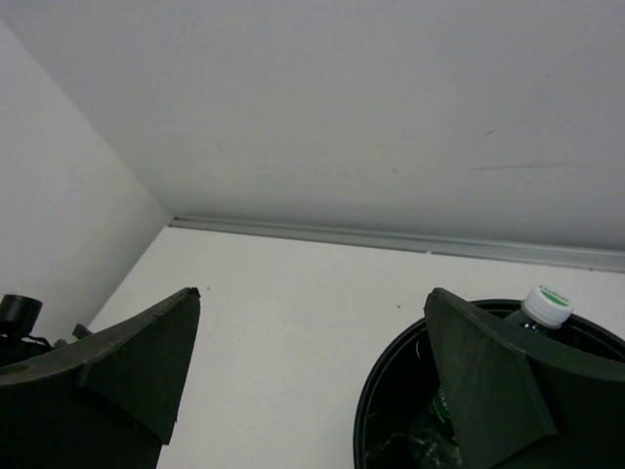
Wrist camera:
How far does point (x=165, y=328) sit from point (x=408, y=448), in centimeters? roughly 38.2cm
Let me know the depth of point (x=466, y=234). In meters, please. Around 0.757m.
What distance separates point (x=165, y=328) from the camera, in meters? Maybe 0.113m.
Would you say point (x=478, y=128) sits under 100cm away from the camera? yes
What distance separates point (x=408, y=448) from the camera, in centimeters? Approximately 40.8cm.
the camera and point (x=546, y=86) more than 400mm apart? yes
